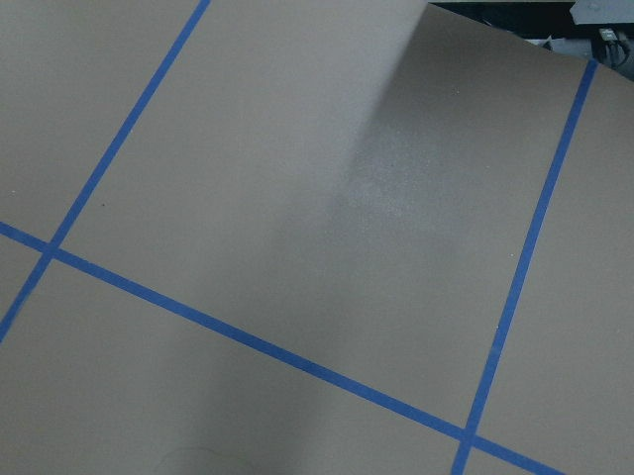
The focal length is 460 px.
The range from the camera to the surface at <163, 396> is 38.7 centimeters.
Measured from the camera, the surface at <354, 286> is 41.6 centimeters away.
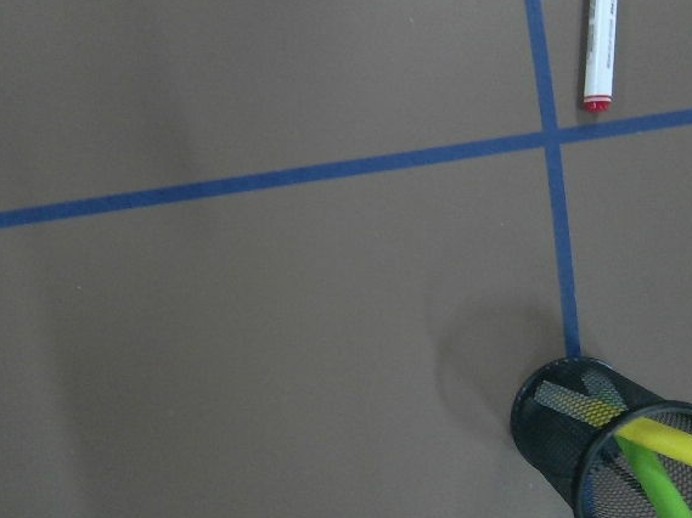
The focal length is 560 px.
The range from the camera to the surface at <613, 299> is 35.8 centimeters.
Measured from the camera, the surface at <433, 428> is 36.4 centimeters away.
